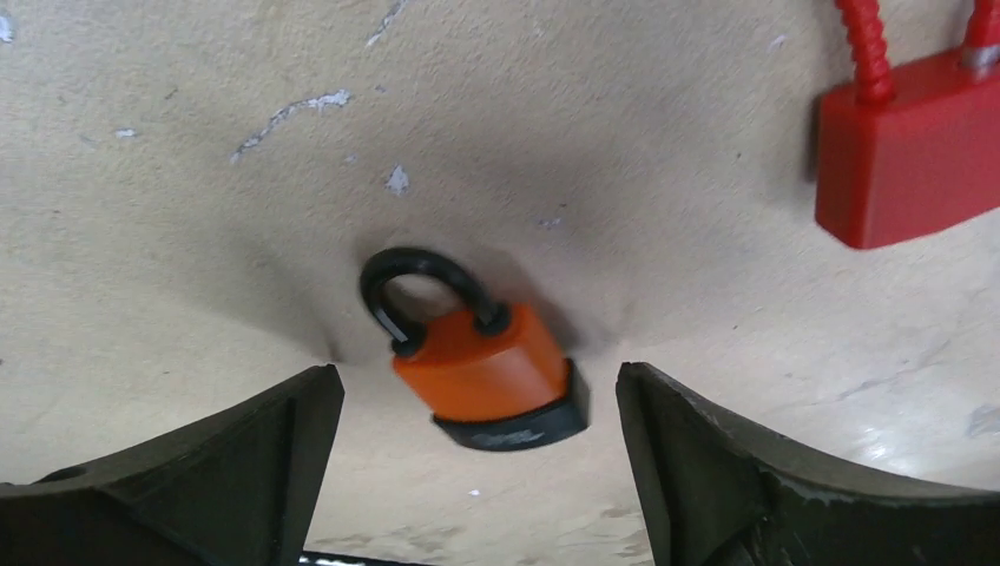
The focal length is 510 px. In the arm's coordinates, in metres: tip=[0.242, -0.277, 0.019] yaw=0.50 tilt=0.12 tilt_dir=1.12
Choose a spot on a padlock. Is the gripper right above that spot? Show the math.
Padlock: pixel (480, 362)
Where the gripper would land: (481, 373)
Gap right in the image ≈ 0.000 m
Gap up in the image ≈ 0.017 m
Image right, in the arm's axes = (cos(yaw), sin(yaw)) = (cos(0.50), sin(0.50)) = (0.878, 0.479)
Image up, in the arm's axes = (-sin(yaw), cos(yaw)) = (-0.479, 0.878)
Move = gap right × image right + gap up × image up = 0.000 × (0.878, 0.479) + 0.017 × (-0.479, 0.878) = (-0.008, 0.015) m
Goal = tip + move = (0.242, -0.277) + (-0.008, 0.015) = (0.234, -0.262) m
Length of the move = √((-0.008)² + 0.015²) = 0.017 m
Lined up (within 0.02 m)? 0.017 < 0.02, so yes
